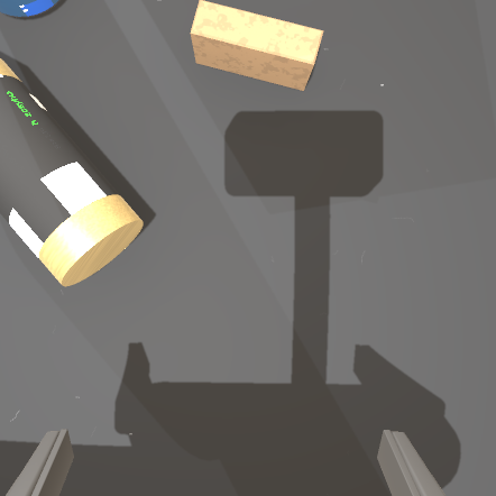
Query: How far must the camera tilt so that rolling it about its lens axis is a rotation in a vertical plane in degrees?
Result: 87
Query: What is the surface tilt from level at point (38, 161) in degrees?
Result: 24
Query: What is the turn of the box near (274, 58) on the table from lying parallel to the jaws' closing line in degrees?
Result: 16
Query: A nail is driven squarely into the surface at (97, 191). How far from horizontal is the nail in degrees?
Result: 36
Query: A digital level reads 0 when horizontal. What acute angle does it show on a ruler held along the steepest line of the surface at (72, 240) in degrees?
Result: 3
